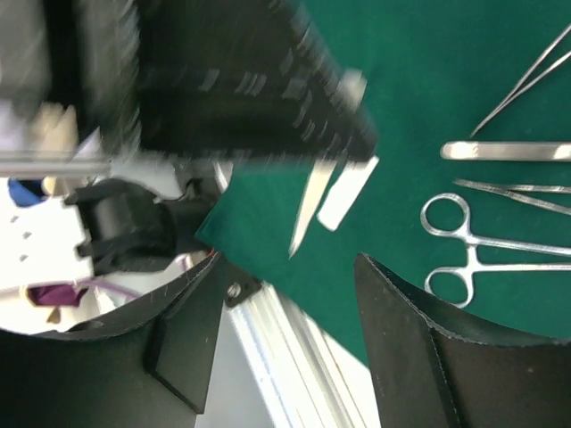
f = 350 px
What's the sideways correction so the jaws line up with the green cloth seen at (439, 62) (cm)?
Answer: From here, 9 centimeters to the right.
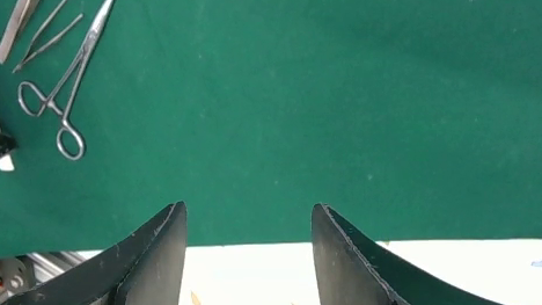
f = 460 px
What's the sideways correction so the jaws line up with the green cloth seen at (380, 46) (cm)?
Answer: From here, 6 centimeters to the right.
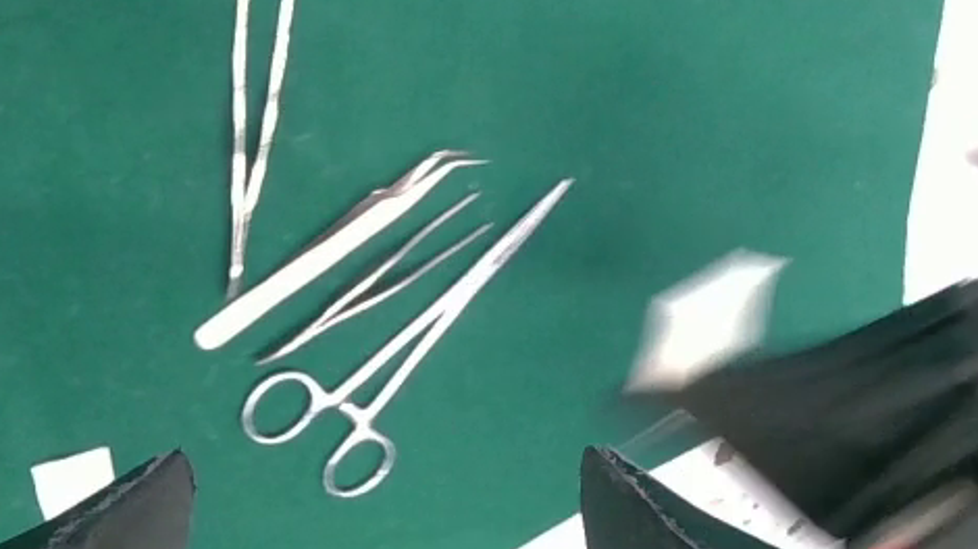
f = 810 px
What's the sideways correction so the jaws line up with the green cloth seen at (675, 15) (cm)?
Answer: From here, 11 centimeters to the right.
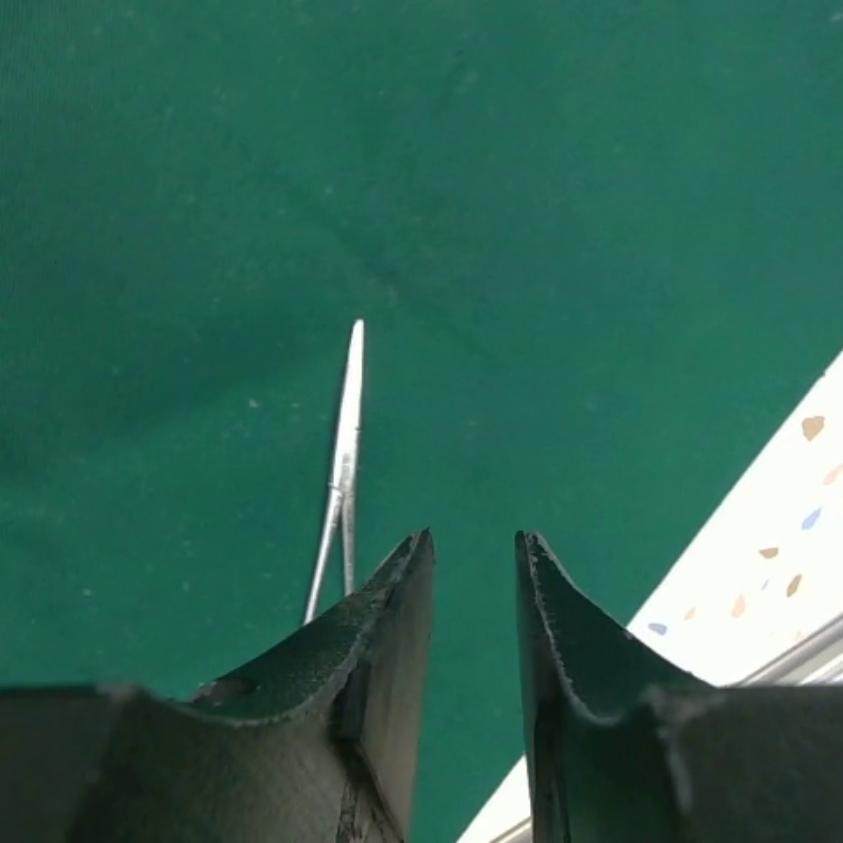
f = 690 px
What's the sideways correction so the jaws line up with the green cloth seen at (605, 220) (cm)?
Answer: From here, 4 centimeters to the right.
